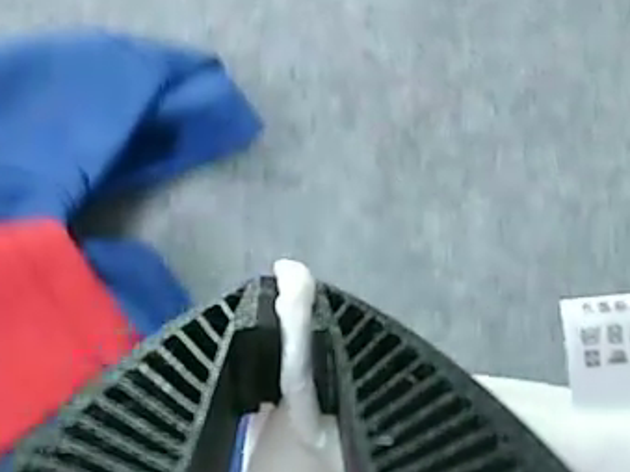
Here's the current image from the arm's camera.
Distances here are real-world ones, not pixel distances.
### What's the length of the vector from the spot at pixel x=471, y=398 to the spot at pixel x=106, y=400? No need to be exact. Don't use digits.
four centimetres

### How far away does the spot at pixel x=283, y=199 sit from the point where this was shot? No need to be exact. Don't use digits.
thirty-one centimetres

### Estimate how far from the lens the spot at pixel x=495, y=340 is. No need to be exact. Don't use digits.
twenty-seven centimetres

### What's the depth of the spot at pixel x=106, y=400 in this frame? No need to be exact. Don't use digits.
ten centimetres

